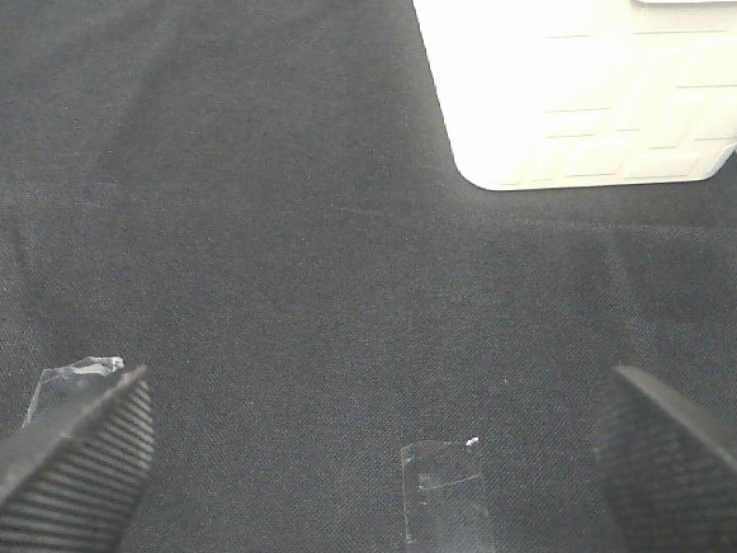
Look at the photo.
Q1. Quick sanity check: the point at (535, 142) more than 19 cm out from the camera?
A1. yes

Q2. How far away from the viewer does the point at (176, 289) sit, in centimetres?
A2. 40.7 cm

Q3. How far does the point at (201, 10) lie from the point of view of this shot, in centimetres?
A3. 61.7 cm

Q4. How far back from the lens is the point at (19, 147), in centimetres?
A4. 48.2 cm

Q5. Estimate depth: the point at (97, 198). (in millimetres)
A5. 454 mm

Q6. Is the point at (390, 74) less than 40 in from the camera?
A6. yes

